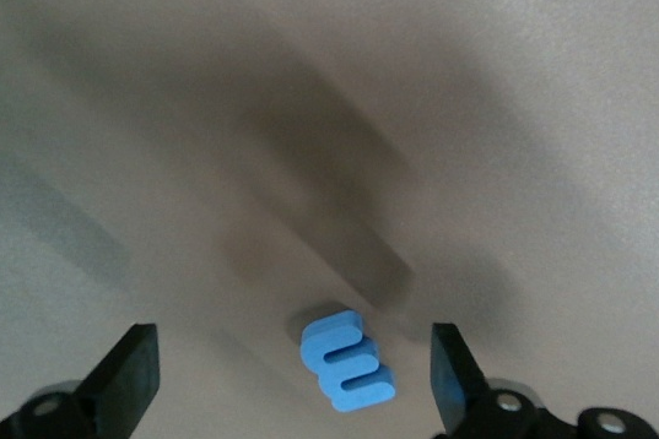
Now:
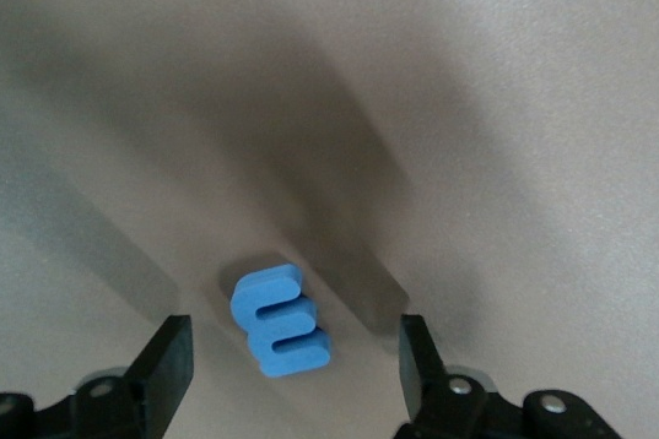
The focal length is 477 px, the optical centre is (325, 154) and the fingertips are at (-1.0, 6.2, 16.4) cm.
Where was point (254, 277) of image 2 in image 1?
[319, 325]
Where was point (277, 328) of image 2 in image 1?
[345, 369]
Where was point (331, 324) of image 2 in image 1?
[392, 358]
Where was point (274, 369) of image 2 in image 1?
[345, 405]
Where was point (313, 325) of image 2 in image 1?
[377, 364]
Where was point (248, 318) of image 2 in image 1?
[317, 362]
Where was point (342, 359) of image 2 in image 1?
[408, 391]
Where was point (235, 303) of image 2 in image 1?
[304, 349]
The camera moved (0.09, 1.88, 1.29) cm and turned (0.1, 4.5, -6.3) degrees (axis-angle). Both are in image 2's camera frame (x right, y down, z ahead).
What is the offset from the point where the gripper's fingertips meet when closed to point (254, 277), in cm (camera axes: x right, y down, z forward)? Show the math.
In image 1: (319, 325)
Lens distortion: small
Corrected for the turn = (319, 325) rotated by (-0.1, -4.5, 6.3) degrees = (263, 323)
Disparity in y = 323 - 277 = 46 px
Pixels from centre = 323 - 154 = 169 px
Depth = (focal length · move down - pixels from centre · move ahead) / disparity = (477 · 1.88 - 169 · 1.29) / 46 = (896.76 - 218.01) / 46 = 678.75 / 46 = 14.8 cm
Right of the camera = (x - centre x) · depth / focal length = (254 - 325) · 14.8 / 477 = -2.2 cm
Down from the camera = (y - centre y) · depth / focal length = (277 - 154) · 14.8 / 477 = 3.8 cm
Offset = (right, down, depth) - fingertips = (-2.2, 3.8, 14.8) - (-1.0, 6.2, 16.4) = (-1.2, -2.4, -1.6) cm
Between the fingers? no
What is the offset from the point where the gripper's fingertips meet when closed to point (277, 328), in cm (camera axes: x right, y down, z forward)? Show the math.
In image 1: (345, 369)
Lens distortion: small
Corrected for the turn = (345, 369) rotated by (-0.1, -4.5, 6.3) degrees = (284, 369)
Disparity in y = 369 - 328 = 41 px
Pixels from centre = 369 - 154 = 215 px
Depth = (focal length · move down - pixels from centre · move ahead) / disparity = (477 · 1.88 - 215 · 1.29) / 41 = (896.76 - 277.35) / 41 = 619.41 / 41 = 15.1 cm
Right of the camera = (x - centre x) · depth / focal length = (277 - 325) · 15.1 / 477 = -1.5 cm
Down from the camera = (y - centre y) · depth / focal length = (328 - 154) · 15.1 / 477 = 5.5 cm
Offset = (right, down, depth) - fingertips = (-1.5, 5.5, 15.1) - (-1.0, 6.2, 16.4) = (-0.5, -0.7, -1.3) cm
Between the fingers? yes
